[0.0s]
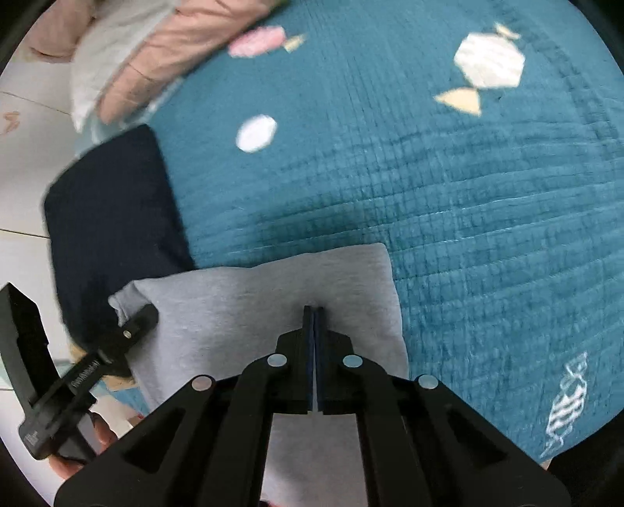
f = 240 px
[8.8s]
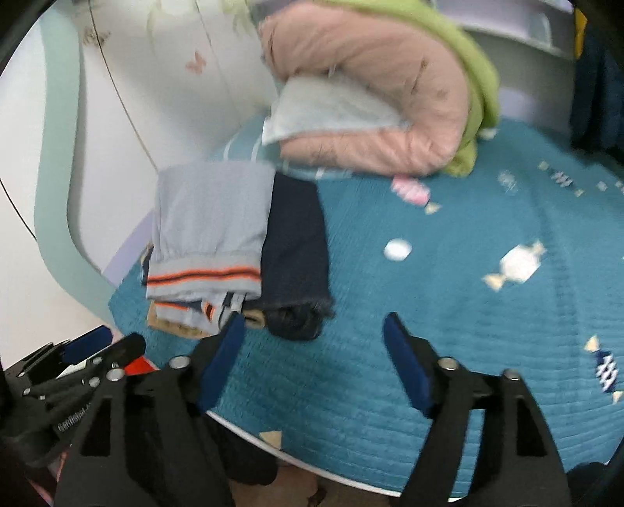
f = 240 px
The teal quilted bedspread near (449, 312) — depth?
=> 29.7 cm
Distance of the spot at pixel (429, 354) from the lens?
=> 8.0 cm
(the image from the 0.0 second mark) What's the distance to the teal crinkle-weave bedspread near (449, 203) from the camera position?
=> 13.5 cm
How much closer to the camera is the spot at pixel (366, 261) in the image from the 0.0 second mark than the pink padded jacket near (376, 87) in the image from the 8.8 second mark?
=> 29.0 cm
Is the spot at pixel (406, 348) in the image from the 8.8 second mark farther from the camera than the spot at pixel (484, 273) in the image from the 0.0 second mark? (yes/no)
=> no
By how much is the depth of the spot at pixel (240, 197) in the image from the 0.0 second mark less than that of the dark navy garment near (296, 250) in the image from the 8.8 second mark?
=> 16.8 cm
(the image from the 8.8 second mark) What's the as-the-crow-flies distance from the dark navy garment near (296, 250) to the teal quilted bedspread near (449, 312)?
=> 24.7 cm
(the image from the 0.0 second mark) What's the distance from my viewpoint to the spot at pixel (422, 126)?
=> 14.4 cm
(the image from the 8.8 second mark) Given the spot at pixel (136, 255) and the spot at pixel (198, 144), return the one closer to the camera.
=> the spot at pixel (136, 255)
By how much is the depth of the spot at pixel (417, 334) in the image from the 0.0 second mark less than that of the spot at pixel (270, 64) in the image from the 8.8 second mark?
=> 38.4 cm
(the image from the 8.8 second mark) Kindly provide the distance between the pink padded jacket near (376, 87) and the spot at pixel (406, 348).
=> 53.8 cm
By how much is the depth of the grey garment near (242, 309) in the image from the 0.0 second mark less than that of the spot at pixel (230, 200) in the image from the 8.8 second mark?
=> 21.7 cm
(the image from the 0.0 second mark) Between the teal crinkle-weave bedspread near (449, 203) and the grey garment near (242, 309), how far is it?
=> 15.0 cm
